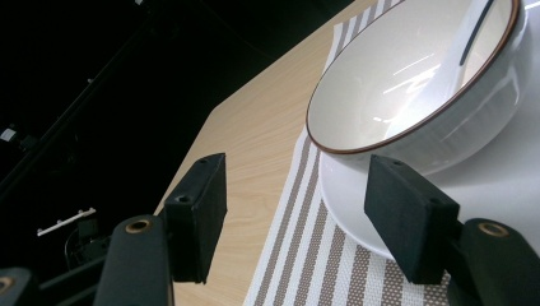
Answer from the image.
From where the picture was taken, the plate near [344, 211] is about nineteen centimetres away.
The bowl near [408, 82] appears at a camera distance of eighteen centimetres.
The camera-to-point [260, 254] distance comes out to twenty-six centimetres.
